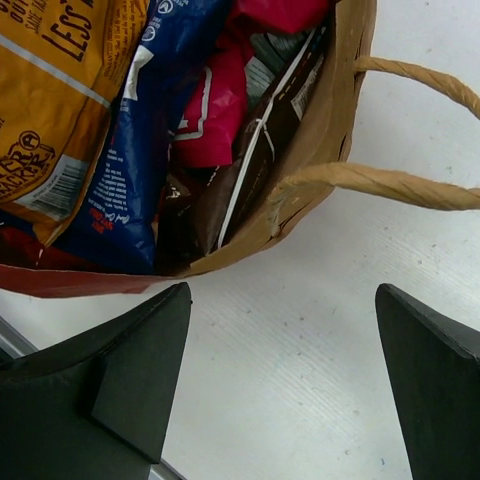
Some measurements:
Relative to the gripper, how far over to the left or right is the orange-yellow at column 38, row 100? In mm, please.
112 mm to the left, roughly.
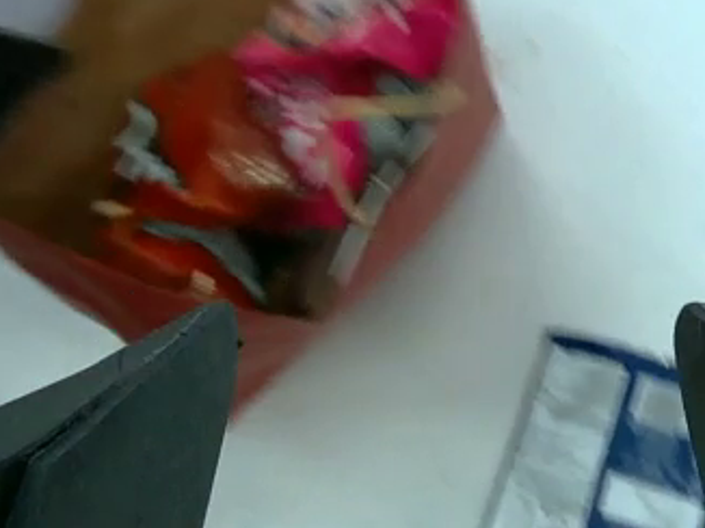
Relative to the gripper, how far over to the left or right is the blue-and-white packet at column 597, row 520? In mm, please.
84 mm to the right, roughly.
